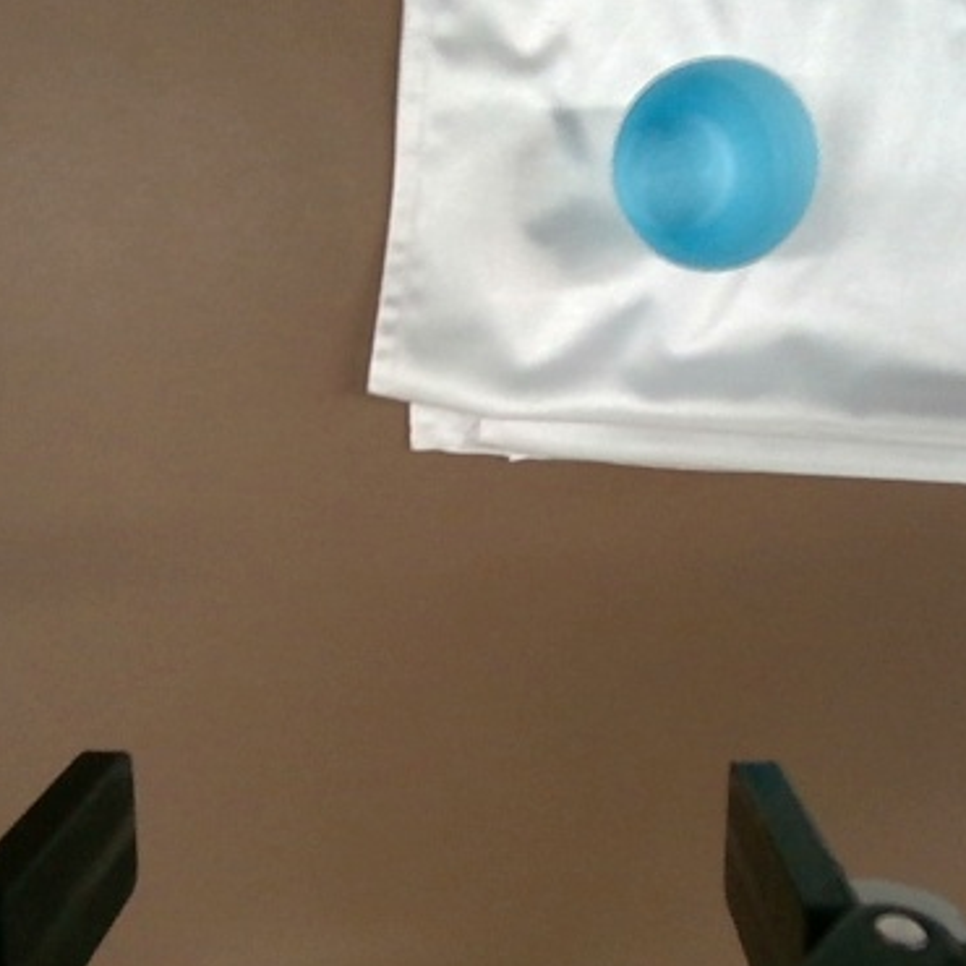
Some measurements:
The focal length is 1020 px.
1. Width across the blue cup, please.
About 7.4 cm.
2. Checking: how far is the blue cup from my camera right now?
About 36.3 cm.
